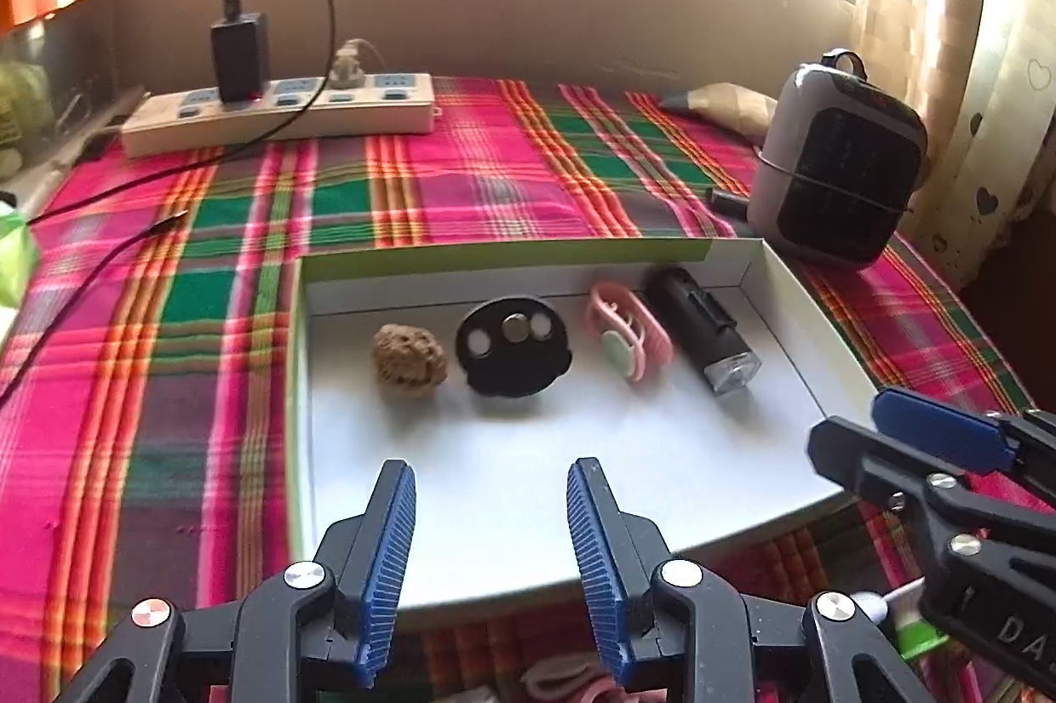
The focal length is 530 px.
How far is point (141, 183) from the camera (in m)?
0.308
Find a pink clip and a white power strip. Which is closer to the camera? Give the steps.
Pink clip: pixel (614, 309), depth ≈ 23.3 cm
White power strip: pixel (392, 101), depth ≈ 36.0 cm
Depths: 23.3 < 36.0
Closer: pink clip
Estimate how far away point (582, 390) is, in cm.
22.1
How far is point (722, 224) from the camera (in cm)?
33.3
